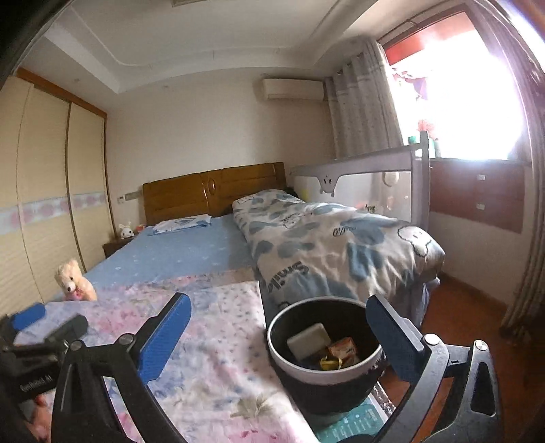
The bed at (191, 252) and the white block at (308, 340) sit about 1023 mm from each other.
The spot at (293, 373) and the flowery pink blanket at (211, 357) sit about 143 mm from each other.
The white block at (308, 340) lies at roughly 371 mm from the camera.
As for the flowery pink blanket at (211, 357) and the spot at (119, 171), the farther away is the spot at (119, 171).
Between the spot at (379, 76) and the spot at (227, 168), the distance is 1956 mm.
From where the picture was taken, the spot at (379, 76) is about 1346 mm away.
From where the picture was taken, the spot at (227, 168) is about 2376 mm away.
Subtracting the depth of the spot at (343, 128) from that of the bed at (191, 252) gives -1025 mm.
